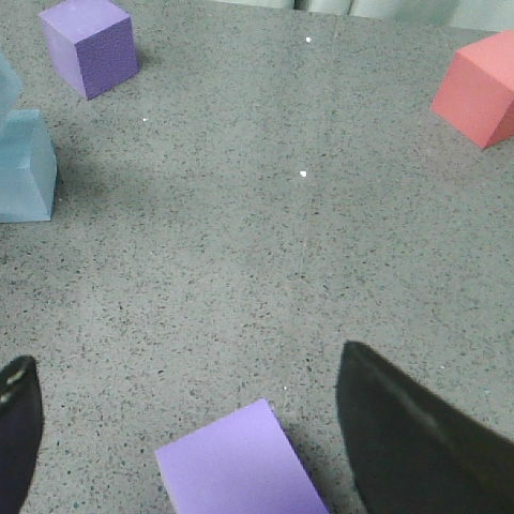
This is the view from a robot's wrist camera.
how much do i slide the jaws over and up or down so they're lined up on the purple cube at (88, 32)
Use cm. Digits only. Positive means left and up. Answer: [8.7, 8.2]
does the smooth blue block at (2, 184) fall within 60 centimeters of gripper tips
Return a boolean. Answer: True
